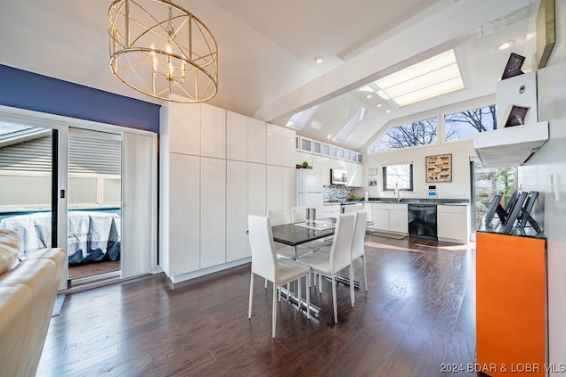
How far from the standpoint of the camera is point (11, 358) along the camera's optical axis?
2.02 ft

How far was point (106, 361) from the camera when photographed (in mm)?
1529

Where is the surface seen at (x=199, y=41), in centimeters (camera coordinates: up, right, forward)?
(177, -100, 249)

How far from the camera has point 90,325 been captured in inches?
76.1

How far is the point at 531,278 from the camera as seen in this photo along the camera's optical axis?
122 centimetres

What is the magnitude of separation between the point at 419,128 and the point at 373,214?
2.78m

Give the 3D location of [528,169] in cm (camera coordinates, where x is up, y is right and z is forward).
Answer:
(18, 237, 201)

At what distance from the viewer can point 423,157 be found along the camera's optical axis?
5.78 metres

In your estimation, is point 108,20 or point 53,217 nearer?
point 108,20

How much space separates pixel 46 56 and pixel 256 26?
2.34 m

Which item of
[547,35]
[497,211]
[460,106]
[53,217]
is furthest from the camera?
[460,106]

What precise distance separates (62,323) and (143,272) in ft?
3.81

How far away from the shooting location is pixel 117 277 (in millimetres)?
2966

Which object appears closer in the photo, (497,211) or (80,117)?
(497,211)

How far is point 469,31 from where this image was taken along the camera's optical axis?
1.84 m

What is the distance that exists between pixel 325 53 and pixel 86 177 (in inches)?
192

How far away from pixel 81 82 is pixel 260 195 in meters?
2.84

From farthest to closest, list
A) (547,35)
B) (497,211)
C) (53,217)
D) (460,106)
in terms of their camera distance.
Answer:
(460,106), (53,217), (497,211), (547,35)

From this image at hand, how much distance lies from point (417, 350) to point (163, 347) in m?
2.01

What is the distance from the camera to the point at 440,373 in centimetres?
140

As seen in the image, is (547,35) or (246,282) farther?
(246,282)

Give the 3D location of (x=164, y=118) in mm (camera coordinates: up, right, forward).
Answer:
(1018, -1744, 3033)

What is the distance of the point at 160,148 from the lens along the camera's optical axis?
10.5 ft
